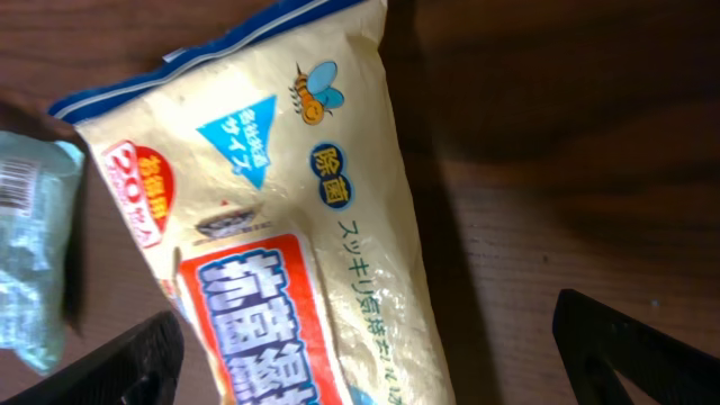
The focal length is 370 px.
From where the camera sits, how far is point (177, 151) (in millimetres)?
121

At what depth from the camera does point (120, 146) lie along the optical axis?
0.125 m

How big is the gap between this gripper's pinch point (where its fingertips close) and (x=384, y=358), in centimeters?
2.6

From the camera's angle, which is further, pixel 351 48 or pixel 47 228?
pixel 47 228

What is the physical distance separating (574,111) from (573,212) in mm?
32

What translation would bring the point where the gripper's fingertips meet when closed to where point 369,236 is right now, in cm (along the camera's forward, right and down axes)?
(1.7, 0.4, -2.4)

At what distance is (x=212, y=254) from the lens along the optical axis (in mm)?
118

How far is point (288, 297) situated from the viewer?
0.381 ft

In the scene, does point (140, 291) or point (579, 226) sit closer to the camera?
point (579, 226)

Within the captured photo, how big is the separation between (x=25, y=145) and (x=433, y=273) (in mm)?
205

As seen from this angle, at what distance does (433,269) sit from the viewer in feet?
0.448

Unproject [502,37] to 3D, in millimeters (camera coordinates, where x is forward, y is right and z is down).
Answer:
(118, 47, -53)

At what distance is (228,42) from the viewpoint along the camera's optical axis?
0.396 feet

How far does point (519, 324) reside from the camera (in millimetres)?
129

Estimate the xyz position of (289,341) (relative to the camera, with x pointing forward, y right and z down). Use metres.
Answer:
(0.118, -0.022, 0.045)

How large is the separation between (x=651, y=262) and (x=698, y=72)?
57mm

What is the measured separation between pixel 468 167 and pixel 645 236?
5.8 centimetres

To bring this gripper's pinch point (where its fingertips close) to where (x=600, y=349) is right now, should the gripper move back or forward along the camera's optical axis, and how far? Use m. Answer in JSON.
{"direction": "back", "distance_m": 0.019}

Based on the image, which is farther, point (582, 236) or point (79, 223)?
point (79, 223)

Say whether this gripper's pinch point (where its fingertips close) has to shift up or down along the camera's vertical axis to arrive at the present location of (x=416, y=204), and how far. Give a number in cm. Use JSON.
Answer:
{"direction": "up", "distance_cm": 3.4}

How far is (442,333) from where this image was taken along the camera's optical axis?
0.139 m

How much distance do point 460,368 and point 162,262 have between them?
11.5cm

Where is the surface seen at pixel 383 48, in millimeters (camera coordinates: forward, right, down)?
(130, 9, -54)

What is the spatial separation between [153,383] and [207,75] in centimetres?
8.8

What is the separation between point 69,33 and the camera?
0.177 meters
